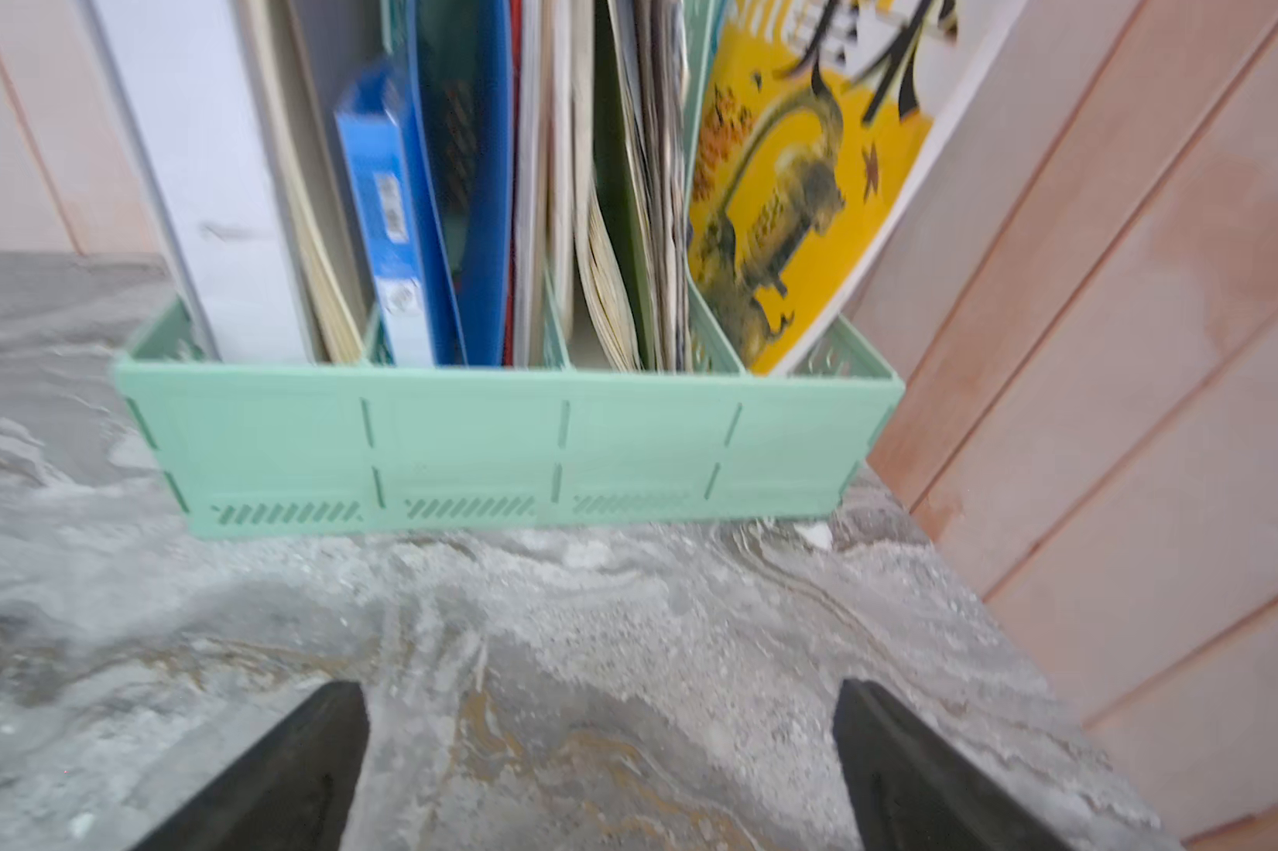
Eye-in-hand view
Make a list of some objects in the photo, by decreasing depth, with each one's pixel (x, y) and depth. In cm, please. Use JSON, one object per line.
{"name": "mint green plastic organizer", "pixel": [241, 450], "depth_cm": 20.9}
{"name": "blue binder", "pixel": [379, 126], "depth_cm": 17.5}

